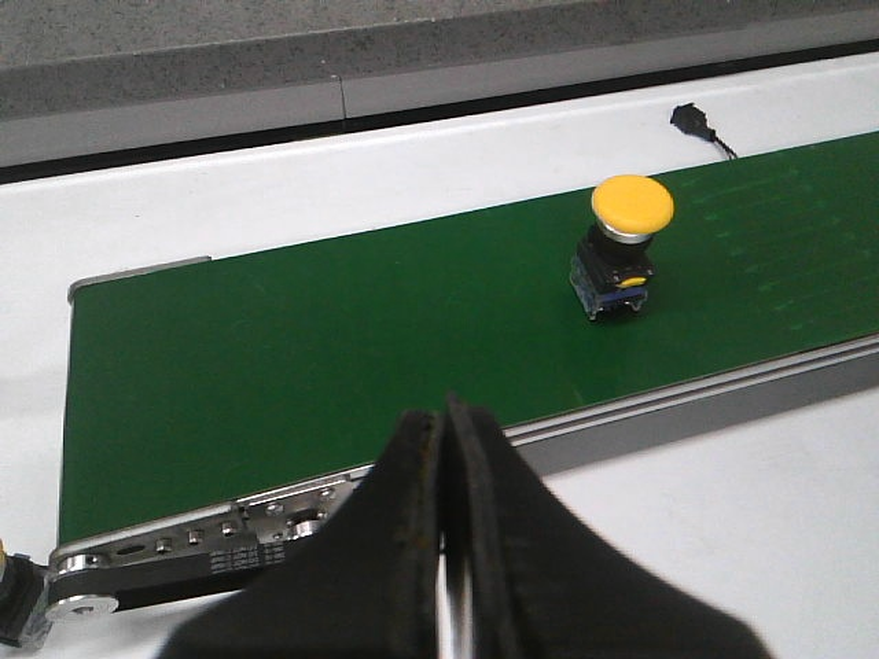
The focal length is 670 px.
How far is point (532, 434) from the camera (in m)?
0.34
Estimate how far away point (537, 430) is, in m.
0.34
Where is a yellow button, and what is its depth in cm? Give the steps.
Position in the image: (633, 205)
Opposite edges: (592, 204), (673, 204)
Span in the image = 673 - 592 = 81 px
True span ≈ 3.6 cm
Distance = focal length × true span / span in the image = 670 × 3.6 / 81 = 29.8 cm
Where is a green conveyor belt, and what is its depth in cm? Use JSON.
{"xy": [236, 376], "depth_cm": 34.4}
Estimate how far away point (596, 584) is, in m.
0.06
